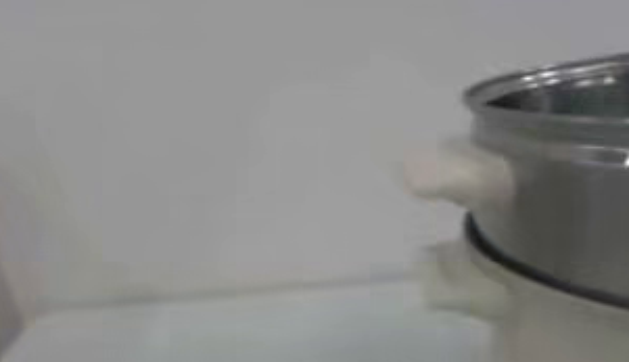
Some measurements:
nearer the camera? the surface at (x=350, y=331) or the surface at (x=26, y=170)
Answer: the surface at (x=350, y=331)
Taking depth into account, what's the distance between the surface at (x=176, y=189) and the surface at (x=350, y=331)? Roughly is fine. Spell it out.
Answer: two hundred thirty-one millimetres
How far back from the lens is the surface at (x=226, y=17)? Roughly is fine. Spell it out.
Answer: six hundred sixty-six millimetres
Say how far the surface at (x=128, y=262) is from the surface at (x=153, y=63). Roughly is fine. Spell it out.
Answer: two hundred three millimetres
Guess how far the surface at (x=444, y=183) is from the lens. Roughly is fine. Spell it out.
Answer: three hundred twenty-five millimetres
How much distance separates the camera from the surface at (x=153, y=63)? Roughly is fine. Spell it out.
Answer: six hundred seventy-three millimetres
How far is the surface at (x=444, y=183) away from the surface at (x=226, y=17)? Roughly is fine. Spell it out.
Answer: four hundred one millimetres
